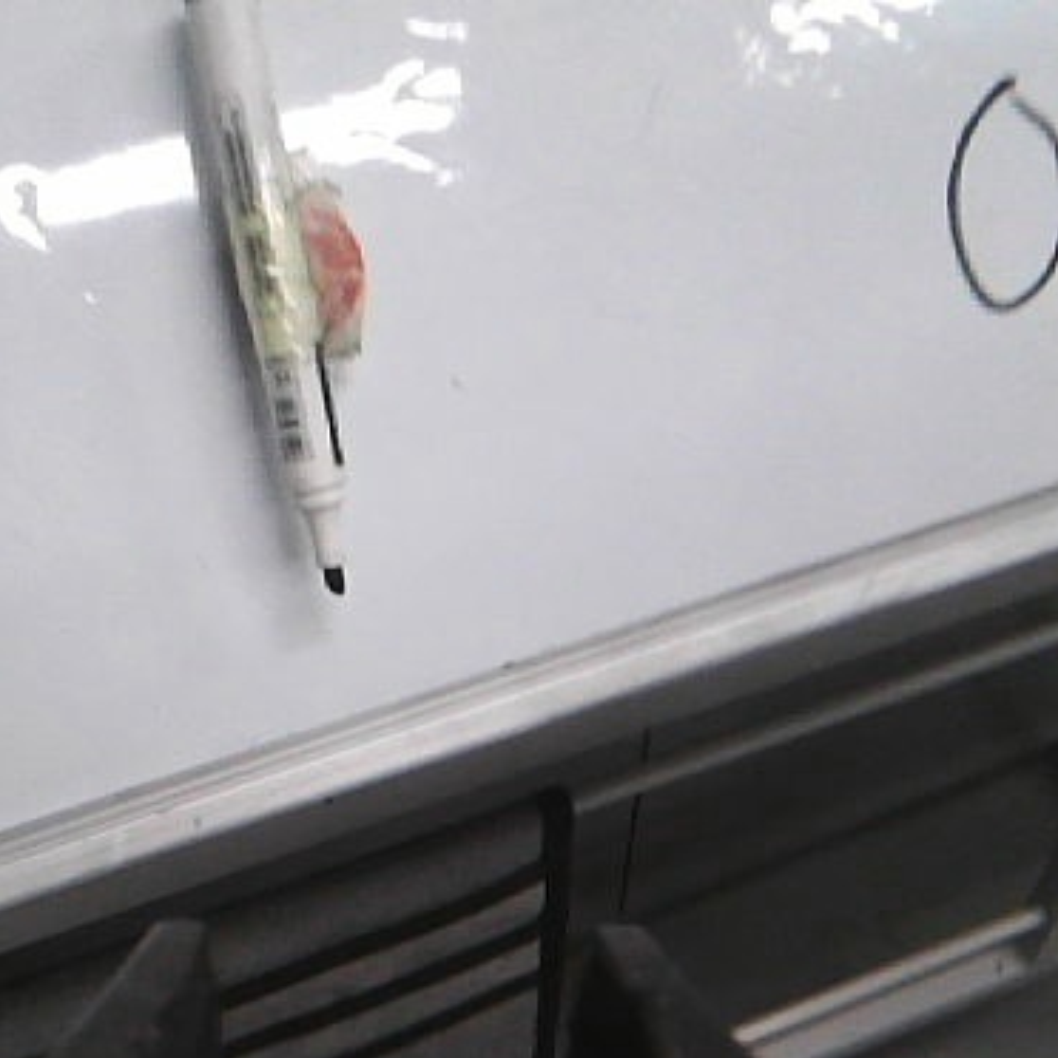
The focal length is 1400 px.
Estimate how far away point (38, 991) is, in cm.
43.6
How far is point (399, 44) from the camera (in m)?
0.321
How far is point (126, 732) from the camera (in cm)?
34.3
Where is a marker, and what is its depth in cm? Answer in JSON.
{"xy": [246, 149], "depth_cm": 29.7}
